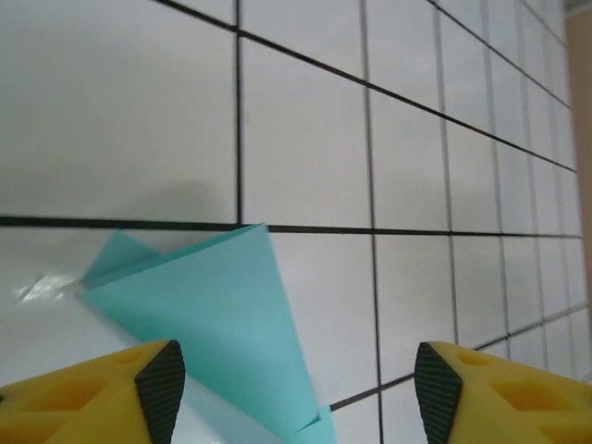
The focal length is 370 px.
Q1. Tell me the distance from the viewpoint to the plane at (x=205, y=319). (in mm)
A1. Its depth is about 139 millimetres.

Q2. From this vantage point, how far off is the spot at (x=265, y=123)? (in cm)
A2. Close to 19.0 centimetres.

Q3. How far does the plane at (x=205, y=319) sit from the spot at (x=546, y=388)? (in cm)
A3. It comes to 10.8 centimetres.

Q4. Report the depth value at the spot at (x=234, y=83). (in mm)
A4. About 181 millimetres from the camera.

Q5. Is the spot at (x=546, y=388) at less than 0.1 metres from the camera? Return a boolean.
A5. true

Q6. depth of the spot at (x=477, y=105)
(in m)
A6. I'd estimate 0.355 metres.

